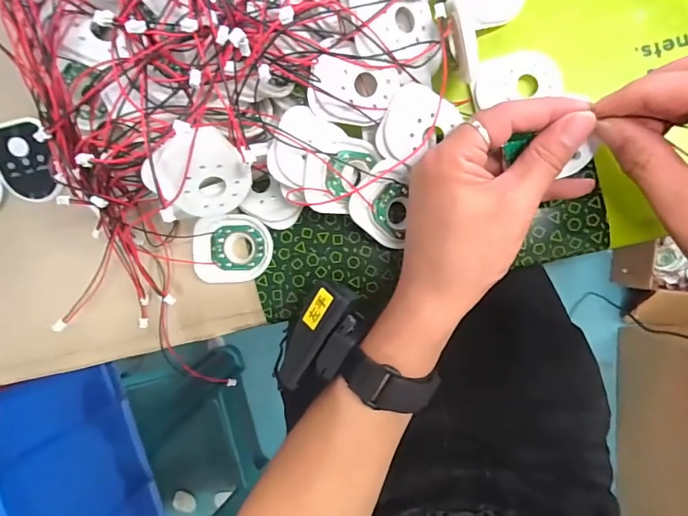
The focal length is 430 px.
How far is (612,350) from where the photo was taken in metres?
1.043

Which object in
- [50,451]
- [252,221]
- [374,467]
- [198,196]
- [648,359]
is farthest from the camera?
[648,359]

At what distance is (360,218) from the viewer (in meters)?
0.277

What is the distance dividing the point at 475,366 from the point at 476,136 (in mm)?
274

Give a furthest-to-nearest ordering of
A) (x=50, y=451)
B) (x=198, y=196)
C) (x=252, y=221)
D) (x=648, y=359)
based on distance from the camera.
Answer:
1. (x=648, y=359)
2. (x=50, y=451)
3. (x=252, y=221)
4. (x=198, y=196)

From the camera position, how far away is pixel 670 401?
942 millimetres

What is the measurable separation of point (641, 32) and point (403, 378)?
10.87 inches

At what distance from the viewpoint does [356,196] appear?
27.3 centimetres

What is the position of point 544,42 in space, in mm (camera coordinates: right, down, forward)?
(134, -144, 285)

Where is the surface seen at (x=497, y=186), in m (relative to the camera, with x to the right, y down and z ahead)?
(0.081, -0.038, 0.225)

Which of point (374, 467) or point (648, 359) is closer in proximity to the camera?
point (374, 467)

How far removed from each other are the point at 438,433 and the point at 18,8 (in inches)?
17.52

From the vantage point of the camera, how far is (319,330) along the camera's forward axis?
0.855 ft

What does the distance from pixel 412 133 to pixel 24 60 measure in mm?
215

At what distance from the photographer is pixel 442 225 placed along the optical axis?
23.0cm

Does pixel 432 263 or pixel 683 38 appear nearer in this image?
pixel 432 263

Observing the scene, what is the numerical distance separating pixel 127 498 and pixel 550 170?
669mm

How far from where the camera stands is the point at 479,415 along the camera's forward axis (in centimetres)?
41.9

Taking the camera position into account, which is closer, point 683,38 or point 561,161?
point 561,161

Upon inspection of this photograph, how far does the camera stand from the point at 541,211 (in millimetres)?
291

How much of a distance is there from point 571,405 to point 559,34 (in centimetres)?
34.7

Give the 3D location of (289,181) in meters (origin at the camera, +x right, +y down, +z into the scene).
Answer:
(-0.034, -0.047, 0.266)

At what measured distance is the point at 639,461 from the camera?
99.0 centimetres
